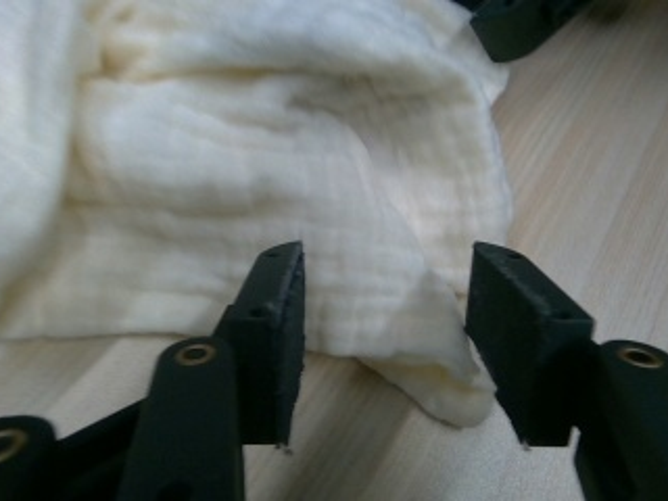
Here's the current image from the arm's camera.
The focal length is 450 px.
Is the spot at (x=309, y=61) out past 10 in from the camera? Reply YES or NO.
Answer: NO
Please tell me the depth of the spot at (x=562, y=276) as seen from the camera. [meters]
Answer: 0.140 m
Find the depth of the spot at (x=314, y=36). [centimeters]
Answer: 9.9 cm
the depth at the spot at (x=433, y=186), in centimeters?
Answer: 11.6 cm
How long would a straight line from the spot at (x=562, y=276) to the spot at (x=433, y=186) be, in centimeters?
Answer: 5.7 cm
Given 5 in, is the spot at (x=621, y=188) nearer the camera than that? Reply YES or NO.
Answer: NO
